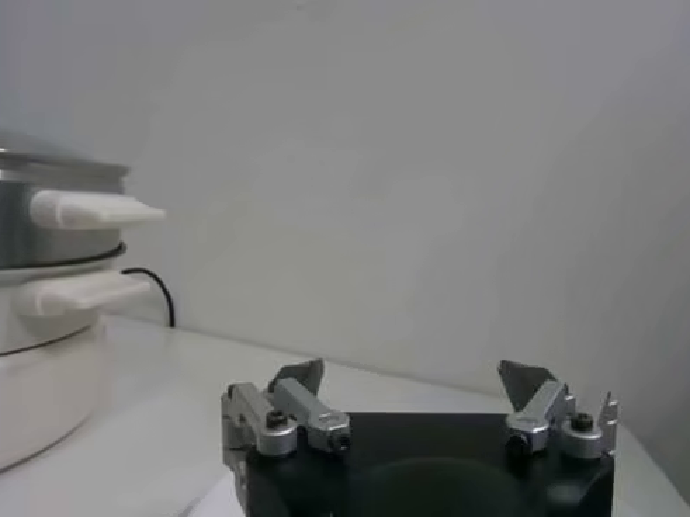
Q1. Between the cover seen at (0, 142) and the spot at (48, 83), how much farther out is the latter? In mm, please. A rough figure will do. Use a full sentence.
A1. Depth-wise, the spot at (48, 83) exceeds the cover seen at (0, 142) by 446 millimeters.

Q2. Depth of the spot at (24, 153) from the viewer? In mm, please. A rough figure will do. Use a full sentence.
A2. The spot at (24, 153) sits 291 millimeters from the camera.

Q3. nearer the camera? the spot at (127, 298) or the spot at (533, 41)
Use a full sentence.
A3. In this photo, of the spot at (127, 298) and the spot at (533, 41), the one closer to the camera is the spot at (127, 298).

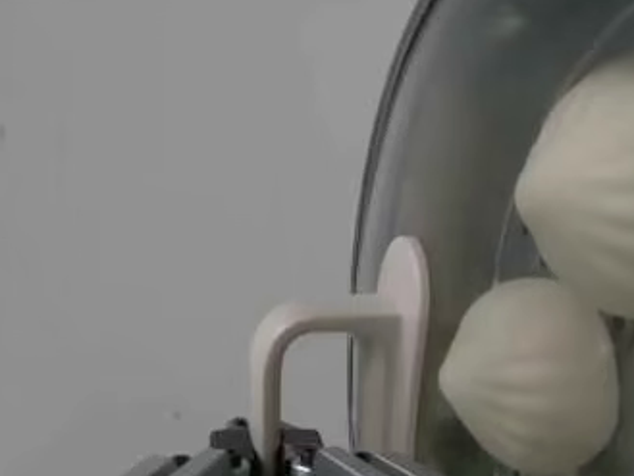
Q4. Between the spot at (528, 282) and the spot at (241, 351), how much farther out is the latter? In mm, please. A rough figure will do. Use a full sentence.
A4. Depth-wise, the spot at (241, 351) exceeds the spot at (528, 282) by 234 millimeters.

Q5. Depth of the spot at (365, 130) from the viewer? In mm, please. A rough figure will do. Use a full sentence.
A5. The spot at (365, 130) sits 511 millimeters from the camera.

Q6. nearer the camera? the spot at (22, 455) or the spot at (627, 444)
Use a full sentence.
A6. In this photo, of the spot at (22, 455) and the spot at (627, 444), the one closer to the camera is the spot at (627, 444).

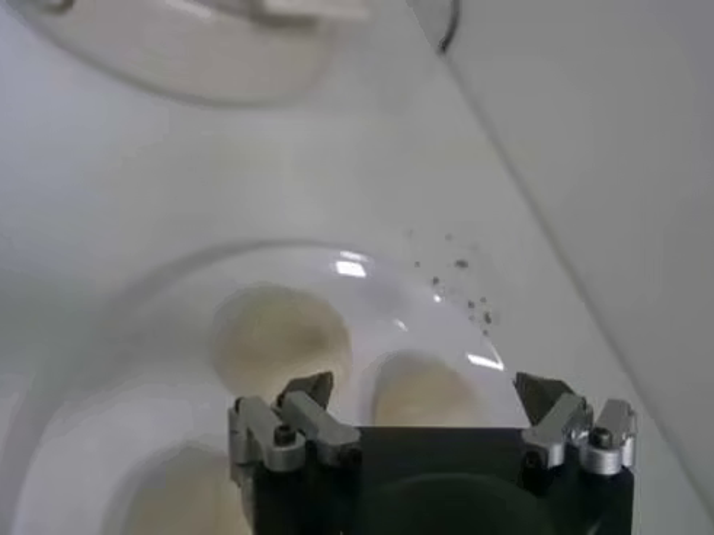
Q7. Between the steamed baozi seen at (277, 338) and the spot at (519, 51), how much farther out is the latter? In mm, please. A rough figure will do. Use a full sentence.
A7. Depth-wise, the spot at (519, 51) exceeds the steamed baozi seen at (277, 338) by 195 millimeters.

Q8. Depth of the spot at (178, 101) from the viewer? In mm, please. A rough figure will do. Use a full sentence.
A8. The spot at (178, 101) sits 337 millimeters from the camera.

